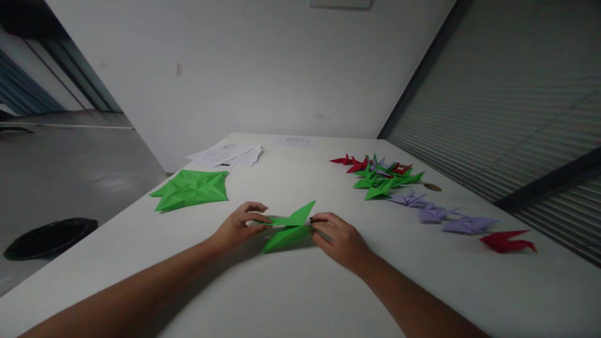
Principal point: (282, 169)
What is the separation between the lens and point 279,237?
0.322 m

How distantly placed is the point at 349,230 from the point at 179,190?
0.517m

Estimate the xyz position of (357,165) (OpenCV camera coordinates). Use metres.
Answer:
(0.332, -0.024, 0.660)

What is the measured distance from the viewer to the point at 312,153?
790 mm

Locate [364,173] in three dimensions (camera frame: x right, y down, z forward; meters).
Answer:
(0.335, 0.025, 0.610)

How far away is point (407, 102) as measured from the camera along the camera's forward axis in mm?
939

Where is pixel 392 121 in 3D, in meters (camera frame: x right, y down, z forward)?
(0.769, -0.439, 1.044)

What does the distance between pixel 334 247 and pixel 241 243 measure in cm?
18.0

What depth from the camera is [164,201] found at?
448mm

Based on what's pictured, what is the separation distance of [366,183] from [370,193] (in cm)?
7.2

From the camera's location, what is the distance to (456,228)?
1.316ft

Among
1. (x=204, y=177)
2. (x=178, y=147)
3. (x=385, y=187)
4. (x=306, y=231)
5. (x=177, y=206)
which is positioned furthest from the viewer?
(x=178, y=147)

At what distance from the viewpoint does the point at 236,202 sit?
475 mm

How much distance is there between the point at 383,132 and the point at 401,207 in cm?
89.3

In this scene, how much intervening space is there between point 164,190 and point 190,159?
28.2cm

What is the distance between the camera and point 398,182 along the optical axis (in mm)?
547

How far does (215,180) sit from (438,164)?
1051 mm

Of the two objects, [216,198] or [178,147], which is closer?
[216,198]

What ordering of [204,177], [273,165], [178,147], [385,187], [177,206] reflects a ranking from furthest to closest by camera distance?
[178,147]
[273,165]
[204,177]
[385,187]
[177,206]

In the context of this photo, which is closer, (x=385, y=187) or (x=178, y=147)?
(x=385, y=187)

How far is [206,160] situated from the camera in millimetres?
707

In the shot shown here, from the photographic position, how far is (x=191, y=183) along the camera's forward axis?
52.8cm

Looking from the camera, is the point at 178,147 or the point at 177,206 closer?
the point at 177,206
